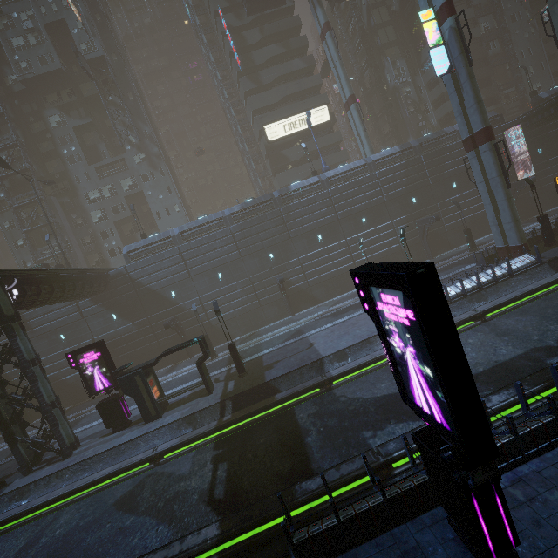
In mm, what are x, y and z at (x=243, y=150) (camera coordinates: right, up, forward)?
(-6154, 22413, 48625)

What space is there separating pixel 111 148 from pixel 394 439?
182 feet

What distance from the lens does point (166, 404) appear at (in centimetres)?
1945

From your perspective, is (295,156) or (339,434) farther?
(295,156)

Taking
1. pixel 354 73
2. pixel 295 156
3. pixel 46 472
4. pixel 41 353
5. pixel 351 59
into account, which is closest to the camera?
pixel 46 472

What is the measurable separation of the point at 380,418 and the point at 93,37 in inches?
2231

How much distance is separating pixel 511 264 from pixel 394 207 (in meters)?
15.8

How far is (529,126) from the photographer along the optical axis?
33.8 meters

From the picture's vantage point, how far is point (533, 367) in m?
11.5

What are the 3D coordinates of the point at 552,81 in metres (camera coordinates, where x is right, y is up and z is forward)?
(47.39, 34.24, 48.38)

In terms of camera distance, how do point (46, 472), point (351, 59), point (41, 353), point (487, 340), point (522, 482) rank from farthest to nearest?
point (351, 59) → point (41, 353) → point (46, 472) → point (487, 340) → point (522, 482)

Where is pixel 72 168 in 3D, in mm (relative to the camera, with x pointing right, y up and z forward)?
(-31133, 16653, 42125)

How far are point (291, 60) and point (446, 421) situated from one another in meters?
53.3

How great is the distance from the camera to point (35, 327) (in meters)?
29.4

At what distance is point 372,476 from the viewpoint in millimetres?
7387

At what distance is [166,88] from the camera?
218 feet

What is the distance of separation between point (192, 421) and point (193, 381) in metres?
6.08

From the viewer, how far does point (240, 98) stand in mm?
46438

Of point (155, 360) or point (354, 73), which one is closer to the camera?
point (155, 360)

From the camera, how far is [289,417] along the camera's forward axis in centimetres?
1462

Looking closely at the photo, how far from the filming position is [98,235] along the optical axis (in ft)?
141

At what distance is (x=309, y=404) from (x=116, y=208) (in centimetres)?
4264

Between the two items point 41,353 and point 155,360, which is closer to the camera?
point 155,360
